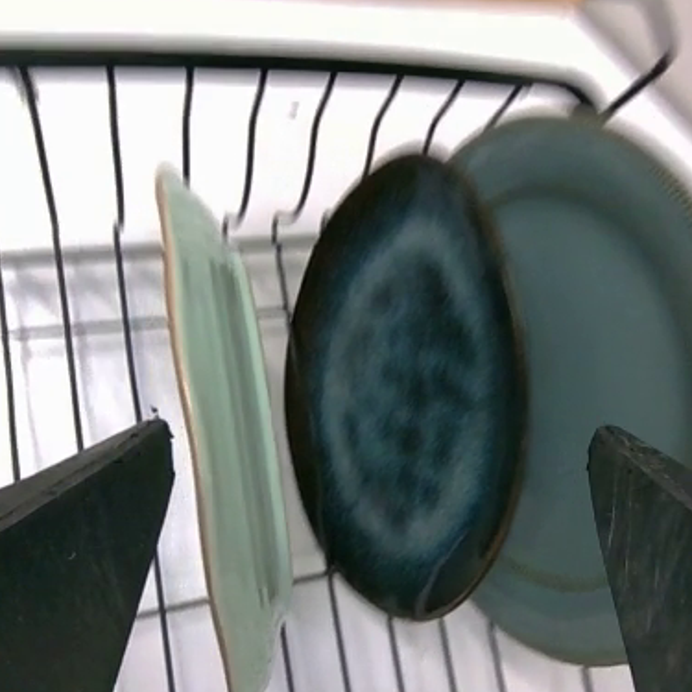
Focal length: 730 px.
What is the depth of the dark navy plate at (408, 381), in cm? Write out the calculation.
Real span ≈ 19.3 cm
Edge pixels: (405, 155), (405, 617)
Span in pixels = 617 − 155 = 462 px
Depth = focal length × real span ÷ span in pixels = 730 × 19.3 ÷ 462 = 30.5 cm
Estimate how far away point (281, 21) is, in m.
0.431
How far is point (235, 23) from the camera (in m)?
0.420
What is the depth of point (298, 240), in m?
0.404
